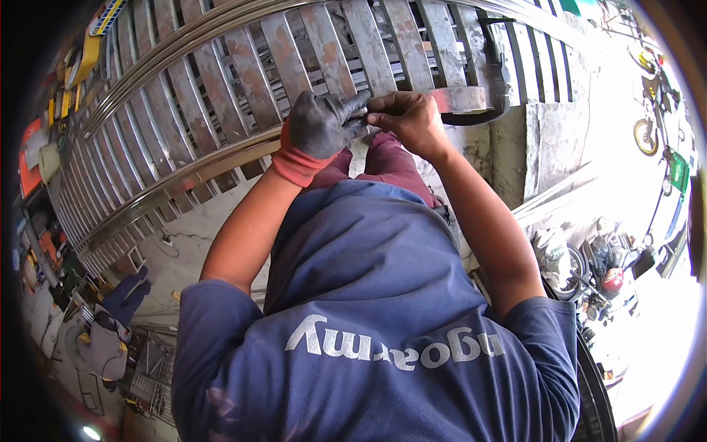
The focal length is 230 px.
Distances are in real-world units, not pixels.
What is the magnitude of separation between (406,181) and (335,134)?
0.34m

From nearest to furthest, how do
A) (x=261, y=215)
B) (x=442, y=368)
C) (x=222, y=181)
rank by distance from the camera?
(x=442, y=368) → (x=261, y=215) → (x=222, y=181)

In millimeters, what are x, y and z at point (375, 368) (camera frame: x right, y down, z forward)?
(16, 134, 183)

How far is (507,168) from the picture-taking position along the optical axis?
121.0 cm

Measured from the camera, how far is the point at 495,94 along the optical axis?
1.238ft

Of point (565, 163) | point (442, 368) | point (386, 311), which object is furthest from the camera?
point (565, 163)

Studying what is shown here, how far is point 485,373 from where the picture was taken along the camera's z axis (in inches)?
6.27

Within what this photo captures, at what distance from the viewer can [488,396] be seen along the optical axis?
0.456ft

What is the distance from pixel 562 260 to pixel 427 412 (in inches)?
75.26

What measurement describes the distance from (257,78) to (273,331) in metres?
0.41

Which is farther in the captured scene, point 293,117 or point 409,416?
point 293,117

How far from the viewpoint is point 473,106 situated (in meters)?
0.36

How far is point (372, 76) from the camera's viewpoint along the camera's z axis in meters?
0.35

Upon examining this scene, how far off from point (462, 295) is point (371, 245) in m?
0.14

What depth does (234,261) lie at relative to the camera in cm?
30.6

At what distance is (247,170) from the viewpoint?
1.390 feet

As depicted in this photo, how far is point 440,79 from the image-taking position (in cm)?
37.0

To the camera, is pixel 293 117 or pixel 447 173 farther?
pixel 447 173

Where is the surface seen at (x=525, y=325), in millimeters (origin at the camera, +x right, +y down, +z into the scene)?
(214, 128, 212)

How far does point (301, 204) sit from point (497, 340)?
0.44 meters

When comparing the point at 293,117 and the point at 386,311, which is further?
the point at 293,117

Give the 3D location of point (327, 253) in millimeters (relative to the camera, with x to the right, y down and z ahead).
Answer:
(-43, 37, 304)

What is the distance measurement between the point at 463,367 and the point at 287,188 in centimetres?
32.4
